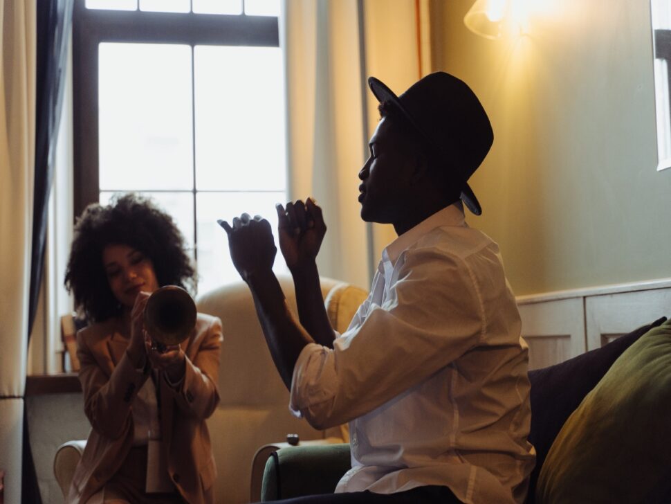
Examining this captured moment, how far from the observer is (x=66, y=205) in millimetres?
3414

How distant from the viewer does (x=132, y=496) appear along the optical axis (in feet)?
7.03

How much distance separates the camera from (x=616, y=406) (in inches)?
50.8

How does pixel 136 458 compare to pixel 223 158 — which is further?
pixel 223 158

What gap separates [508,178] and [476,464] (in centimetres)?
159

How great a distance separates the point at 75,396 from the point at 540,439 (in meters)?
2.30

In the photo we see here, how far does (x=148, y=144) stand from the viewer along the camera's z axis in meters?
3.61

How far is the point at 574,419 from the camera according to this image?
1415 mm

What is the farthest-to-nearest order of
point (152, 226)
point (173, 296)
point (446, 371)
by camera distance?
point (152, 226), point (173, 296), point (446, 371)

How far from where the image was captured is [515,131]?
267 centimetres

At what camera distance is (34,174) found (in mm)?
3170

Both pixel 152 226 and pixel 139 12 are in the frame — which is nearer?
pixel 152 226

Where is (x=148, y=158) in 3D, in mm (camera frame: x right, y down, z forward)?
(-862, -429, 3607)

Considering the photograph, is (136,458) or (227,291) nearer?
(136,458)

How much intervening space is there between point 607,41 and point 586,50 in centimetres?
11

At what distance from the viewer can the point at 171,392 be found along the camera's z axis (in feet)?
7.14

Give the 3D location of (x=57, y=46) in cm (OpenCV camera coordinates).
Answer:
(-114, -84, 320)

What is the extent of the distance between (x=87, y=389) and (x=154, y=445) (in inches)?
11.6

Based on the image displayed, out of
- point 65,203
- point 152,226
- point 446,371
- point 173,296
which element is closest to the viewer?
point 446,371

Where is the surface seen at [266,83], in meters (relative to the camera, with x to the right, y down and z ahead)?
(-0.33, -0.80, 3.71)

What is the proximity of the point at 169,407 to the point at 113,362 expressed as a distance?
0.26 metres

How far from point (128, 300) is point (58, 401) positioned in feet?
3.85

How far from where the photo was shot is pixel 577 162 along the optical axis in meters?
2.24
